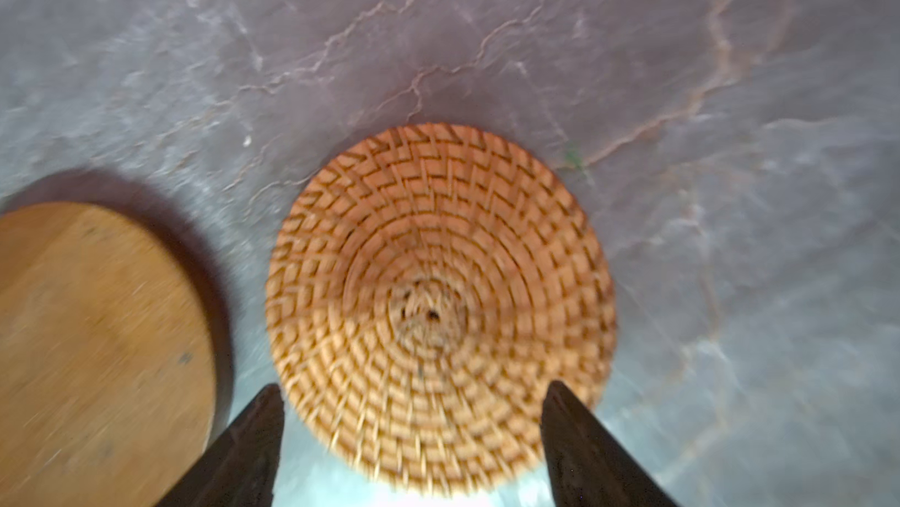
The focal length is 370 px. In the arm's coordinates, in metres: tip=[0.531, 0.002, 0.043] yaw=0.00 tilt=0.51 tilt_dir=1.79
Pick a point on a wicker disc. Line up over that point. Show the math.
Wicker disc: pixel (436, 299)
Where the gripper would land: (419, 374)
Offset right in the image ≈ 0.006 m
Offset up in the image ≈ 0.022 m
Image right, in the arm's axes = (cos(yaw), sin(yaw)) = (cos(0.00), sin(0.00)) = (1.000, 0.000)
Image up, in the arm's axes = (-sin(yaw), cos(yaw)) = (0.000, 1.000)
Move = offset right × image right + offset up × image up = 0.006 × (1.000, 0.000) + 0.022 × (0.000, 1.000) = (0.006, 0.022) m
Goal = tip + move = (0.531, 0.002) + (0.006, 0.022) = (0.537, 0.024) m
Length of the move = √(0.006² + 0.022²) = 0.023 m
Lined up to begin with (within 0.02 m)? 0.023 ≥ 0.02, so no
